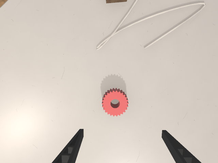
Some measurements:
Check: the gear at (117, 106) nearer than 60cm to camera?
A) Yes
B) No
A
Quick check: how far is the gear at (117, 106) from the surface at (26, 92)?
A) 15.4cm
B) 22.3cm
A
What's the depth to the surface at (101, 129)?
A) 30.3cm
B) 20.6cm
A
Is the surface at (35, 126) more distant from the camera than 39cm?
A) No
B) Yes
A
